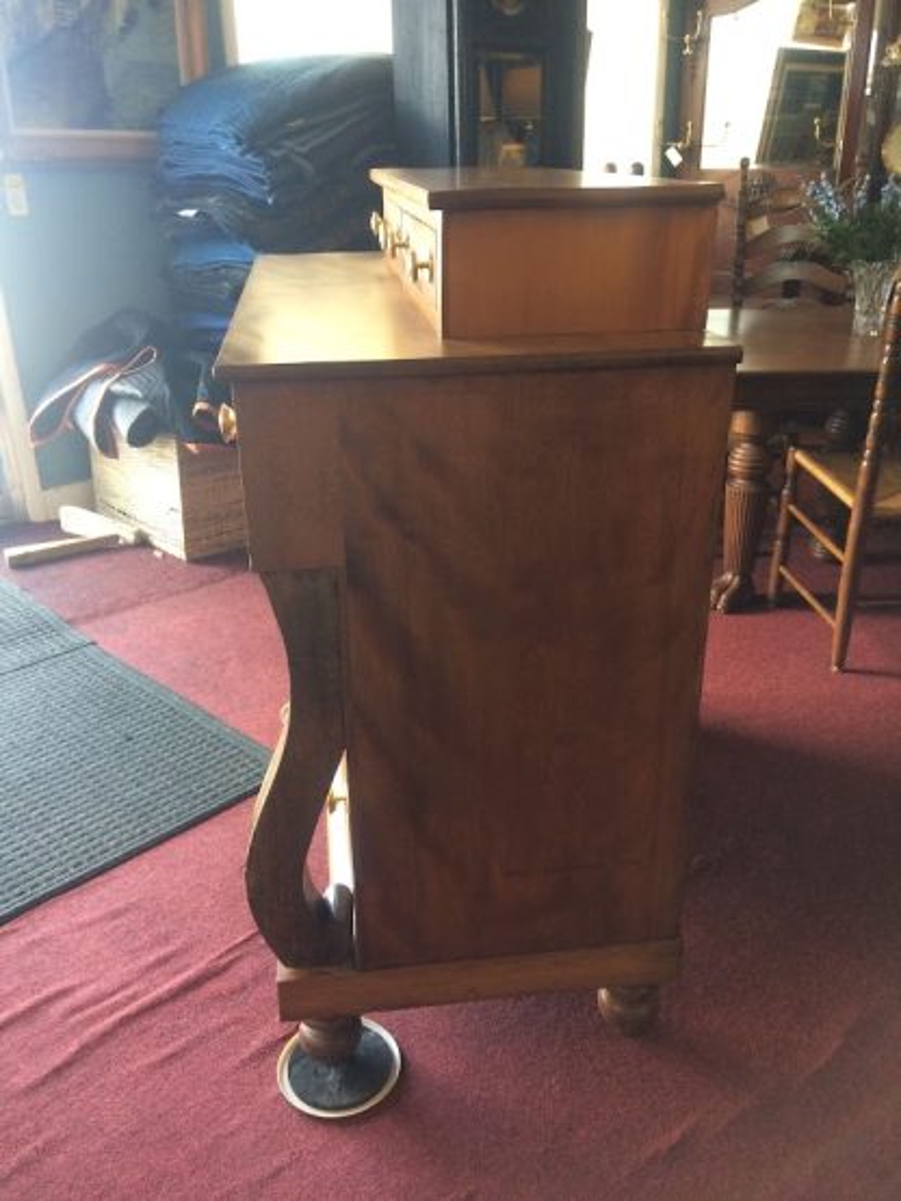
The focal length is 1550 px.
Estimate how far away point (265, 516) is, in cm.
158.4
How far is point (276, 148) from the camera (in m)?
3.276
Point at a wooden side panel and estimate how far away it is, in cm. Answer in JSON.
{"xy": [523, 652], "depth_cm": 170.1}
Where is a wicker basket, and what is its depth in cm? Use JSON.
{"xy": [174, 496], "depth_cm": 353.5}
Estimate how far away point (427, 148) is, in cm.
326.2
